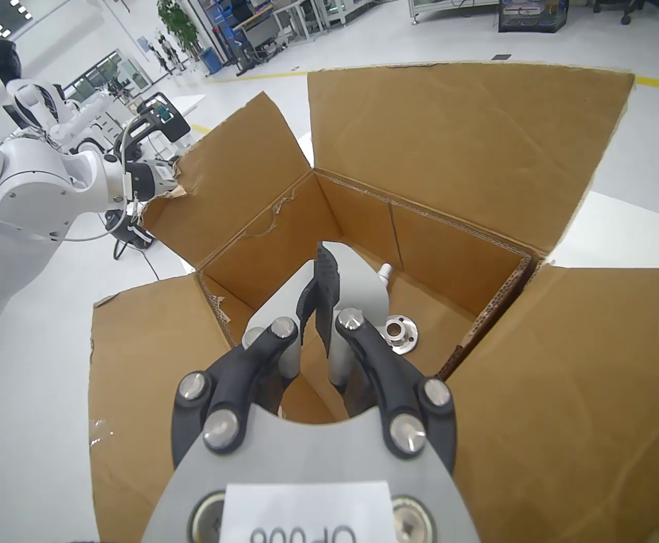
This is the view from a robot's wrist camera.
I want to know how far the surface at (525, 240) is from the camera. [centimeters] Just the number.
18.1

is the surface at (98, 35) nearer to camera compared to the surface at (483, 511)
No

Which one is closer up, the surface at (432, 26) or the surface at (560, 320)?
surface at (560, 320)

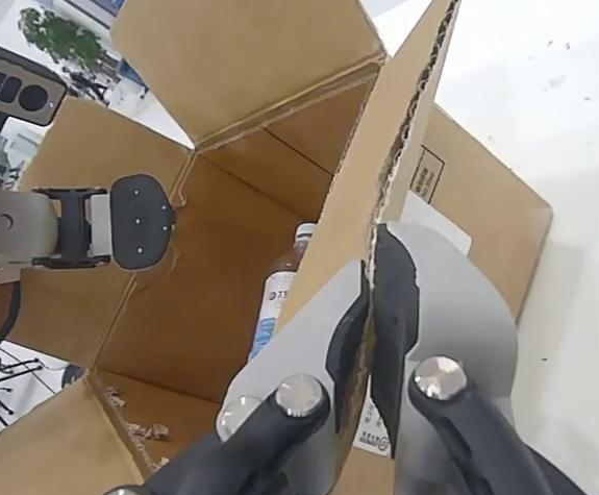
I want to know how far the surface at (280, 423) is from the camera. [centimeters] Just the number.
8.0

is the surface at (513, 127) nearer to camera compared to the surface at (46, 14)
Yes

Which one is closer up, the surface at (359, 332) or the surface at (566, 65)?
surface at (359, 332)

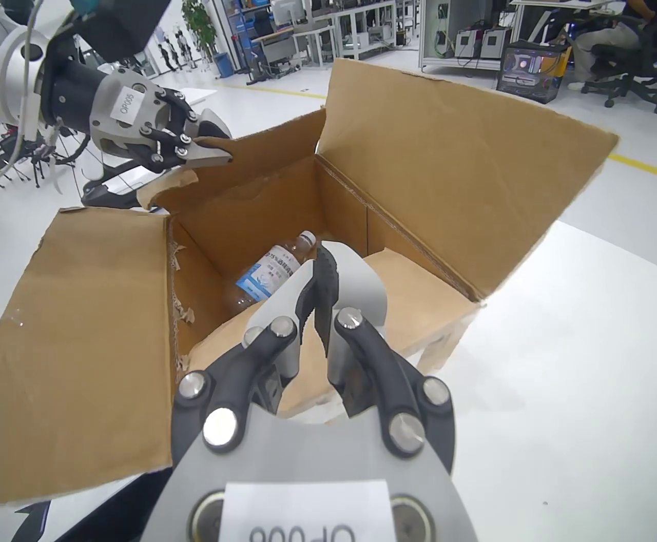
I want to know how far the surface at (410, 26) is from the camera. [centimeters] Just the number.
427.5

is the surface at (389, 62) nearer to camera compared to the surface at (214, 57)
Yes

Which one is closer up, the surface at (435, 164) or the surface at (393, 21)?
surface at (435, 164)

